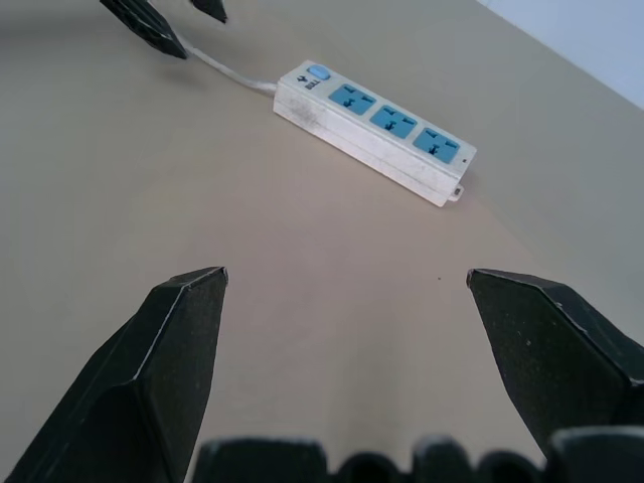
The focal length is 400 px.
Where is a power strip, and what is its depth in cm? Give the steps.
Position in the image: (404, 146)
Endpoints: (281, 79), (460, 178)
Size in pixels = √((460 - 281)² + (178 - 79)²) = 205 px
Real size ≈ 16.8 cm
Depth = focal length · real size / size in pixels = 400 · 16.8 / 205 = 32.8 cm
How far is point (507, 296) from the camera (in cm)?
8.4
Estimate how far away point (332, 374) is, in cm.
22.7
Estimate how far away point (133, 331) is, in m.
0.07
